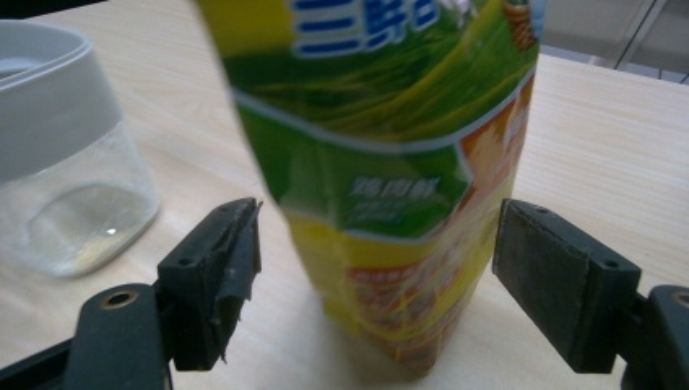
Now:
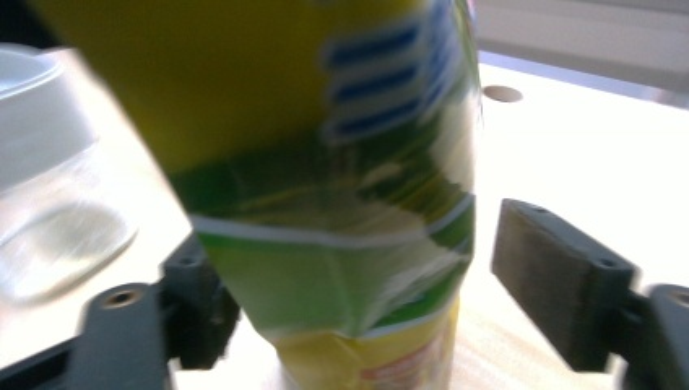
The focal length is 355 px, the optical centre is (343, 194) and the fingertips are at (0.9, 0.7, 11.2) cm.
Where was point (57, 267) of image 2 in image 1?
[87, 243]
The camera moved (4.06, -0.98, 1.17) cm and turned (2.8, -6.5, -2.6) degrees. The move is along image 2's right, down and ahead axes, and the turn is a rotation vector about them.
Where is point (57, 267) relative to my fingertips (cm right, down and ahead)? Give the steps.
Same point in image 1: (87, 243)
Lens distortion: small
Corrected for the turn = (87, 243) rotated by (-2.8, 6.5, 2.6) degrees = (140, 247)
Disparity in x = 140 - 57 = 83 px
Pixels from centre = 140 - 343 = -203 px
Depth = (focal length × move right - pixels from centre × move ahead) / disparity = (355 × 4.06 - (-203) × 1.17) / 83 = (1441.3 - (-237.51)) / 83 = 1678.81 / 83 = 20.2 cm
Right of the camera ≈ -16.5 cm
Down from the camera ≈ 4.2 cm
Offset = (right, down, depth) - fingertips = (-16.5, 4.2, 20.2) - (0.9, 0.7, 11.2) = (-17.4, 3.5, 9.0) cm
If I closed now, would that point be between the fingertips? no
